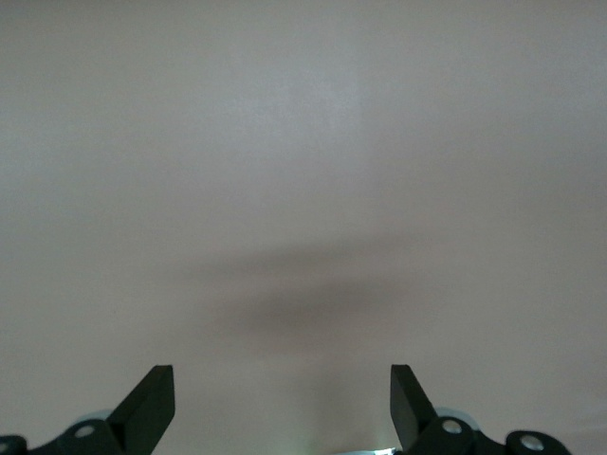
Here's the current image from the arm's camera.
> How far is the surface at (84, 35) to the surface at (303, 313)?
About 54.9 centimetres.
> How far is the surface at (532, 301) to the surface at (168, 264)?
About 62.4 centimetres.
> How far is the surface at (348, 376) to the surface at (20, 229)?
About 60.3 centimetres.
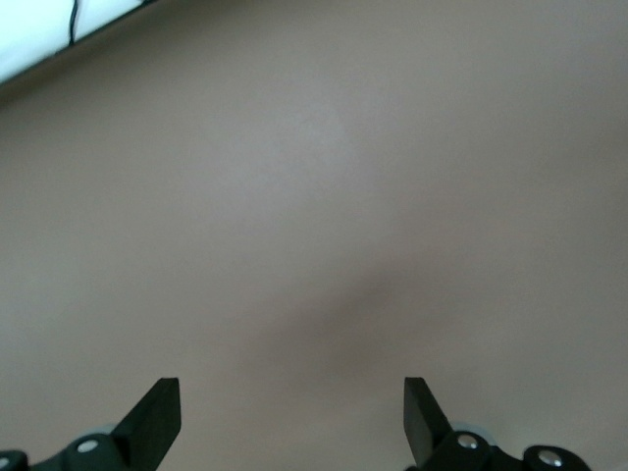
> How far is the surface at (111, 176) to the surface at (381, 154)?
About 41.5 centimetres.
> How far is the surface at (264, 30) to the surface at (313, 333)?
About 46.7 centimetres.
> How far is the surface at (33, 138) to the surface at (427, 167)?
About 60.1 centimetres.
